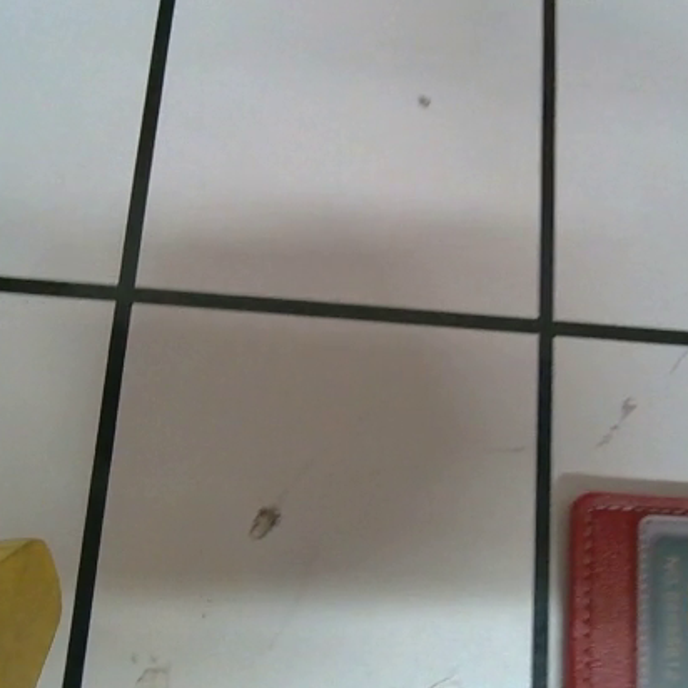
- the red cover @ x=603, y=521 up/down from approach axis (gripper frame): down by 3.1 centimetres
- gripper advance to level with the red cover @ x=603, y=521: 4.6 centimetres
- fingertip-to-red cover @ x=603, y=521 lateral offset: right by 5.0 centimetres
